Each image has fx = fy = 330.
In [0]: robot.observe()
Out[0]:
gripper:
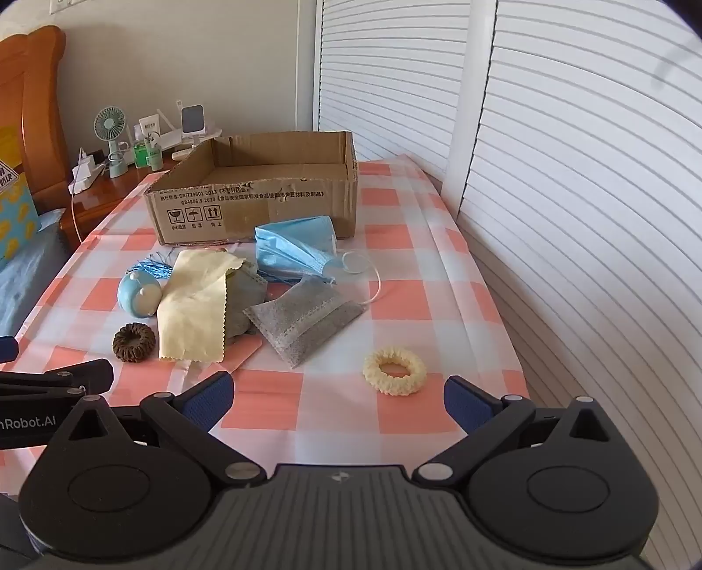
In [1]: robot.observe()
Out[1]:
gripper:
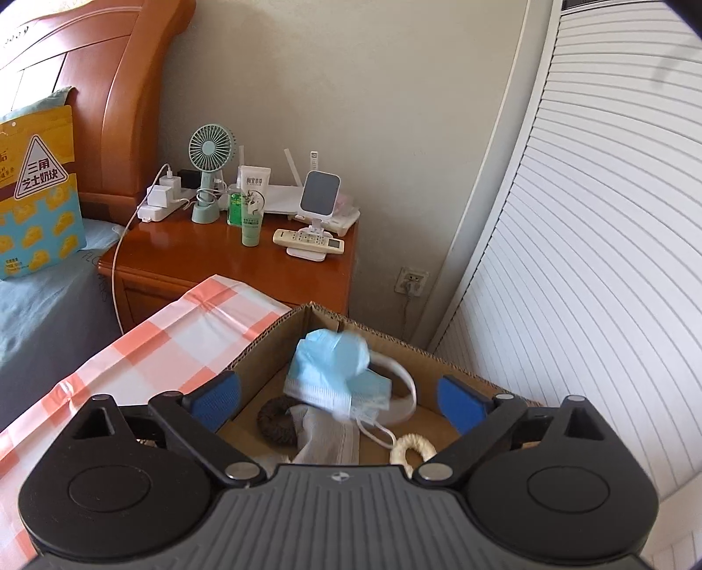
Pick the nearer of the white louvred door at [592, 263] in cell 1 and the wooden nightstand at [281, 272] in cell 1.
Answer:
It's the white louvred door.
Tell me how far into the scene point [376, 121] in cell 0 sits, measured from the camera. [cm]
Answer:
Somewhere near 69.2 centimeters.
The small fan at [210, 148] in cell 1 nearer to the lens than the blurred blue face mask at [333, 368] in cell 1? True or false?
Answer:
False.
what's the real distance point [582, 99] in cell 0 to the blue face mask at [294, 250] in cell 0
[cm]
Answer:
Straight line: 34.8 centimeters.
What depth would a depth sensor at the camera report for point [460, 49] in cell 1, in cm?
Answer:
Maybe 54.9 centimeters.
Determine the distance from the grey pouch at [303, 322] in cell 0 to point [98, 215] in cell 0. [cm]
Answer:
66.2 centimeters
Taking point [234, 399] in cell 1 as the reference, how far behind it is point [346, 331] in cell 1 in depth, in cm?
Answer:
Point [346, 331] in cell 1 is farther by 15.8 centimeters.
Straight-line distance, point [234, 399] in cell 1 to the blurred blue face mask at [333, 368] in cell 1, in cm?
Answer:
roughly 11.9 centimeters
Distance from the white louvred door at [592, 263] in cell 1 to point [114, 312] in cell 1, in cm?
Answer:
Approximately 87.2 centimeters.
